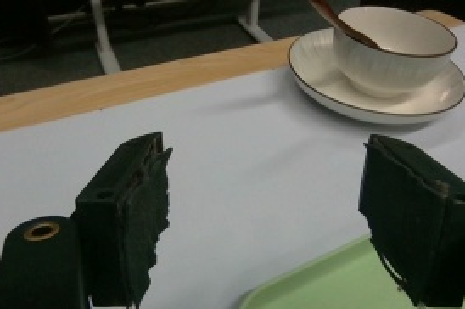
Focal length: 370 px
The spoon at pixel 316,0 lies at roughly 27.5 centimeters from the camera.
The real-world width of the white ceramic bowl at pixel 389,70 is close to 10.2 centimeters.
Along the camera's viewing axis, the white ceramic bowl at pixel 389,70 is 33.3 centimeters out.
